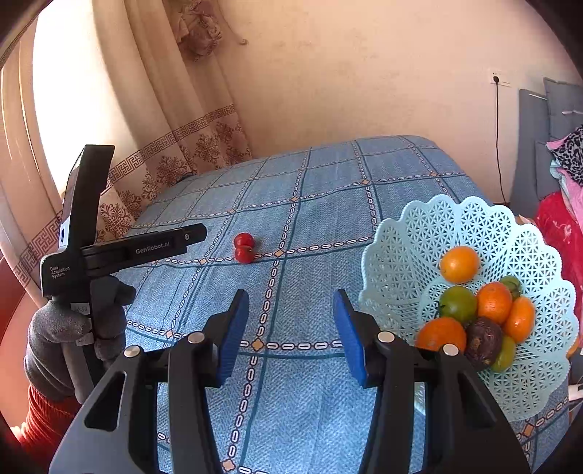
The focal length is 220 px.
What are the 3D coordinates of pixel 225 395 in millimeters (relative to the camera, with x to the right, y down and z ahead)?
(-61, 147, 168)

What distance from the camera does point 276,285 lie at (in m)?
0.257

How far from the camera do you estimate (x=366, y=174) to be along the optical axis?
1.201 feet

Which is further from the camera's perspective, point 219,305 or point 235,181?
point 235,181

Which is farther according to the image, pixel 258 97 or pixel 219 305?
pixel 258 97

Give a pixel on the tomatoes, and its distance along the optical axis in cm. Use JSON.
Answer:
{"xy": [243, 248], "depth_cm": 29.4}

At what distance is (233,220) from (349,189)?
0.212 m

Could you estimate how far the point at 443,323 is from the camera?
119mm

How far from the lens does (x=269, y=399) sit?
159 mm

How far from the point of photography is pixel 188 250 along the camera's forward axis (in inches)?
14.53

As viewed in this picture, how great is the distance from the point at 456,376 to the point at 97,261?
0.191 meters

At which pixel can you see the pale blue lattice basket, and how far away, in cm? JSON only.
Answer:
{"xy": [401, 248], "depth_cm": 18.7}

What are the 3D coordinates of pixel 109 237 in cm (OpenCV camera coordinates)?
(-55.2, -0.7, 52.8)

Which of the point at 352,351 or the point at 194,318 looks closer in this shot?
the point at 352,351

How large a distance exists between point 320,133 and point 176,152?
2.466ft

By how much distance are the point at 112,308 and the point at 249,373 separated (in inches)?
5.47

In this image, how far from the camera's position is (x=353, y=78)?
2.849ft

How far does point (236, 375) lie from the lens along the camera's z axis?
0.182m

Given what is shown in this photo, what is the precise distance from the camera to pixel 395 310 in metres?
0.156
